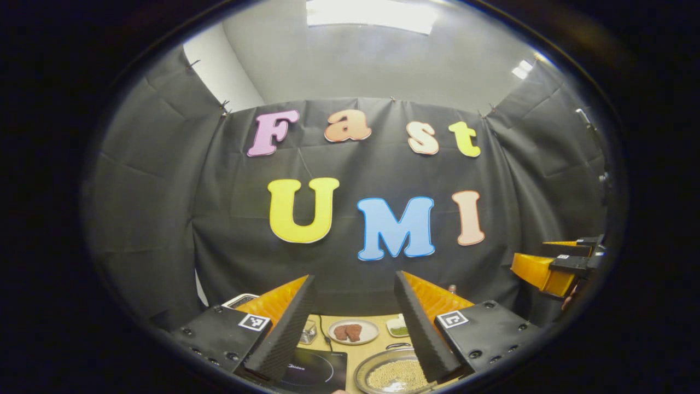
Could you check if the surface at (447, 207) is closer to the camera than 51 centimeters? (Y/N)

N

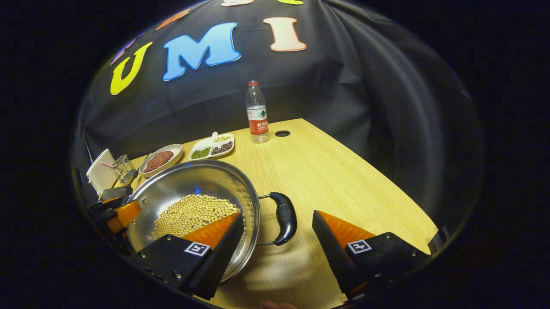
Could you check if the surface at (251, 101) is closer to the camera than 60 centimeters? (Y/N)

Y

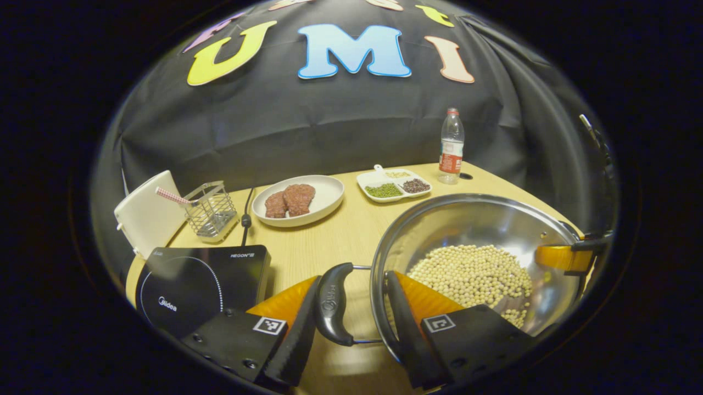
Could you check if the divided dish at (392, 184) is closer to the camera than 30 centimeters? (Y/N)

N

